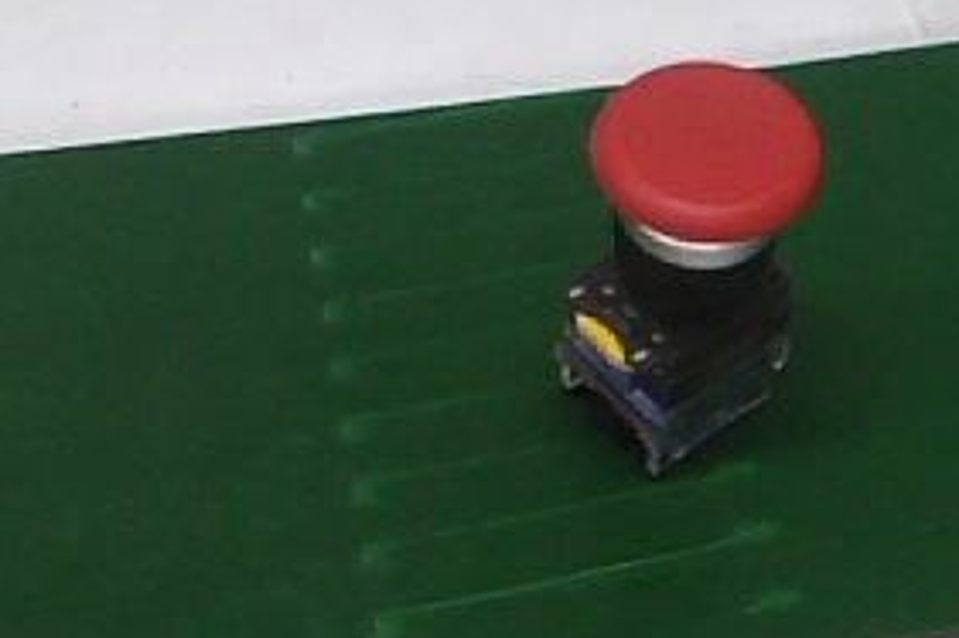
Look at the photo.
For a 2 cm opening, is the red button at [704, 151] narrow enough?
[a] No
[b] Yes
[a]
